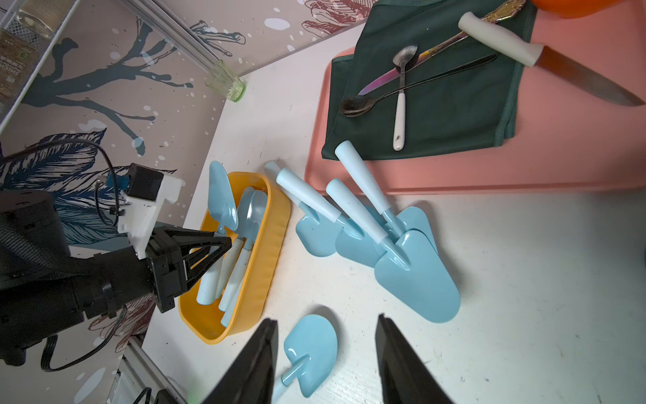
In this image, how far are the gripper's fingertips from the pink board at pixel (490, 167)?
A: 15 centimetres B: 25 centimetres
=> B
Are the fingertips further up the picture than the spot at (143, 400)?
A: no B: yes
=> B
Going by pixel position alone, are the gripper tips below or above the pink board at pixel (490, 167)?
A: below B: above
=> A
